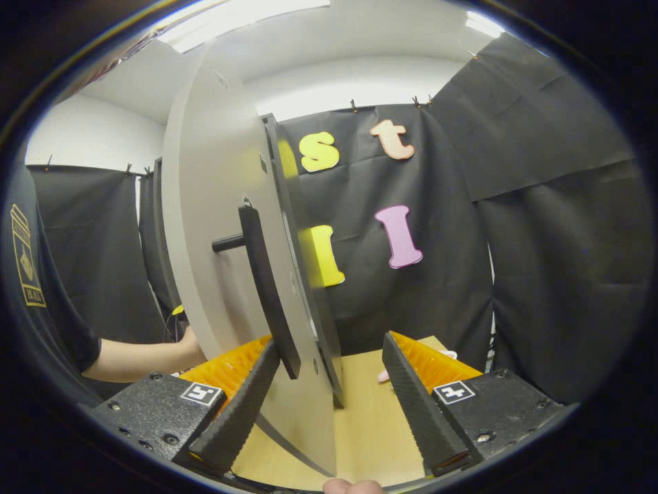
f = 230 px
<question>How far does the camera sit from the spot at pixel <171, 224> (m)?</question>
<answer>0.108</answer>
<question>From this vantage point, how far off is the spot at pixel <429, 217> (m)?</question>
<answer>0.918</answer>
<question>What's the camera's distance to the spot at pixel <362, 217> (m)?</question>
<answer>0.986</answer>
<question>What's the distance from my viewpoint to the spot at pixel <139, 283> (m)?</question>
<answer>0.800</answer>
